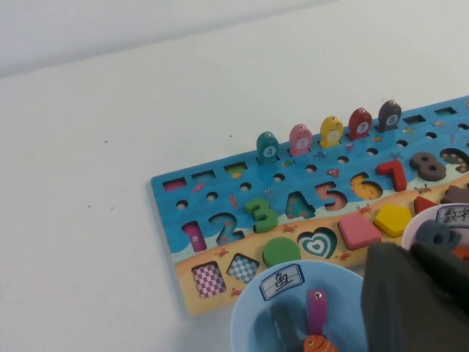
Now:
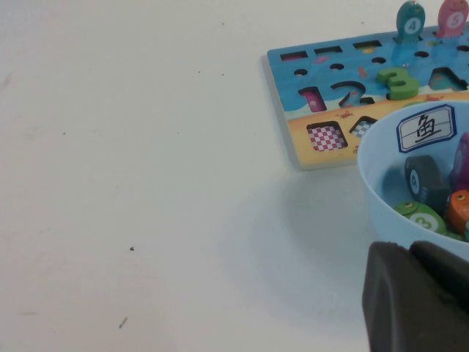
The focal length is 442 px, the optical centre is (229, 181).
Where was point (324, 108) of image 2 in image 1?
[204, 247]
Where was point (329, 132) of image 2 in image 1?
[210, 271]
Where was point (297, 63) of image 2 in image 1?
[178, 193]
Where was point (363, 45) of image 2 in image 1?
[232, 167]
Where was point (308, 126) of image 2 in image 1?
[192, 268]
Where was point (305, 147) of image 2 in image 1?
[192, 295]
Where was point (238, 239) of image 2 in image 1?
out of view
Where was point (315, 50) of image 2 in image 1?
[192, 176]
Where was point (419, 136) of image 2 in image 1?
[277, 286]
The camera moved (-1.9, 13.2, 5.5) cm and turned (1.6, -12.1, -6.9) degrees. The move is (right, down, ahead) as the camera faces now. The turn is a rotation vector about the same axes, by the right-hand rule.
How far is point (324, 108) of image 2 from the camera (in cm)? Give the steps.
Match in image 1: (204, 247)
Lens distortion: small
Corrected for the turn = (204, 247) rotated by (-1.6, 12.1, 6.9) degrees = (289, 262)
Disparity in y = 262 - 108 = 154 px
Pixels from centre = 262 - 181 = 81 px
Depth = (focal length * move down - pixels from centre * move ahead) / disparity = (442 * 13.2 - 81 * 5.5) / 154 = (5834.4 - 445.5) / 154 = 5388.9 / 154 = 35.0 cm
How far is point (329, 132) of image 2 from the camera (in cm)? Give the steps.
Match in image 1: (210, 271)
Lens distortion: small
Corrected for the turn = (210, 271) rotated by (-1.6, 12.1, 6.9) degrees = (292, 288)
Disparity in y = 288 - 132 = 156 px
Pixels from centre = 288 - 181 = 107 px
Depth = (focal length * move down - pixels from centre * move ahead) / disparity = (442 * 13.2 - 107 * 5.5) / 156 = (5834.4 - 588.5) / 156 = 5245.9 / 156 = 33.6 cm
